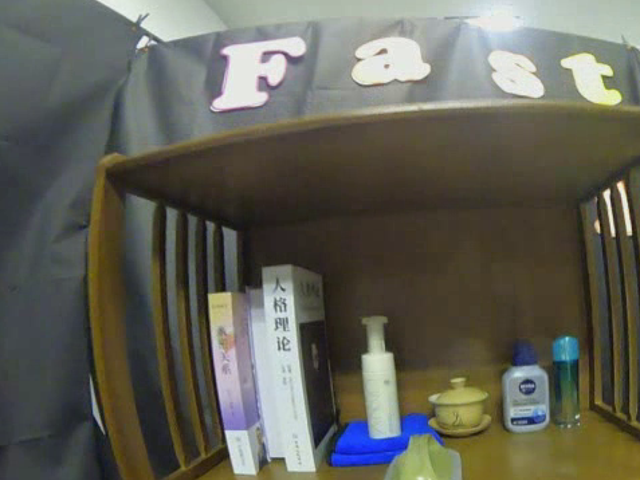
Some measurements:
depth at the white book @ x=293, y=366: 46.1 centimeters
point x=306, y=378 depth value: 48.0 centimeters
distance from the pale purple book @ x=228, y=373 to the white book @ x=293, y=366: 7.4 centimeters
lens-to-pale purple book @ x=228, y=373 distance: 46.0 centimeters
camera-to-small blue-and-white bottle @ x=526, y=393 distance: 47.6 centimeters
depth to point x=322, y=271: 67.4 centimeters
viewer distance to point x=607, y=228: 47.8 centimeters
